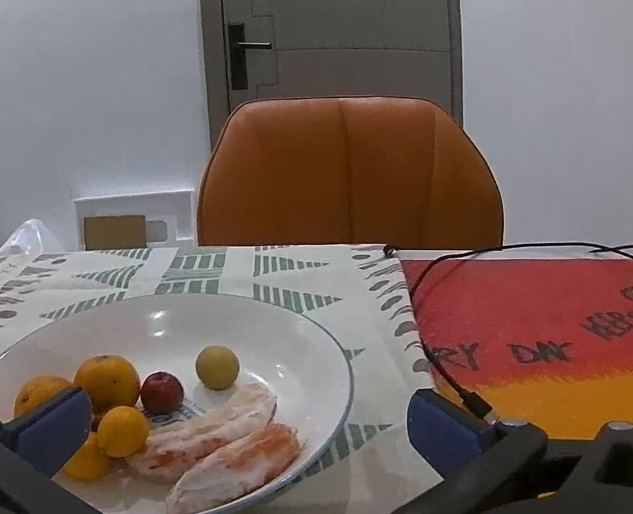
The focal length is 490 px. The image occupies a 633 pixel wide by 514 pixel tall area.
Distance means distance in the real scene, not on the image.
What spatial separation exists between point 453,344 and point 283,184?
18.19 inches

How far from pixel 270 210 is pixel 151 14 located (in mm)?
1188

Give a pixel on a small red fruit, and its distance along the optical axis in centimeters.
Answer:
(161,390), 25.6 centimeters

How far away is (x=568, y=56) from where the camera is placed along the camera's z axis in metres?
0.937

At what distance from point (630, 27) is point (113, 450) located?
0.964 m

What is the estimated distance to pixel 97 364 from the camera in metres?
0.246

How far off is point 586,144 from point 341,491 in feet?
3.190

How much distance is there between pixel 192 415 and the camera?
26.3 centimetres

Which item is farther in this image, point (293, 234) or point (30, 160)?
point (30, 160)

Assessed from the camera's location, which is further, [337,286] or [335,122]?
[335,122]

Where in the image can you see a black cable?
(474, 401)

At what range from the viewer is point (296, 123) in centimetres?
77.4

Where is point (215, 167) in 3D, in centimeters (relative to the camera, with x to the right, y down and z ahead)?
(-14.7, -13.2, 71.3)

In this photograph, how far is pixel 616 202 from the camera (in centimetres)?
83.5

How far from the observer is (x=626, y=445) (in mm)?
75

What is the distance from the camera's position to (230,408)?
0.242 metres

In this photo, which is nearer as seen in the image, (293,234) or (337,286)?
(337,286)

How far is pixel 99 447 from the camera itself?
0.202m

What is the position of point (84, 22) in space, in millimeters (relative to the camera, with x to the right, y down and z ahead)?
(-796, -853, 1488)

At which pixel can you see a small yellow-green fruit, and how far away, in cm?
(216,366), 28.0 cm
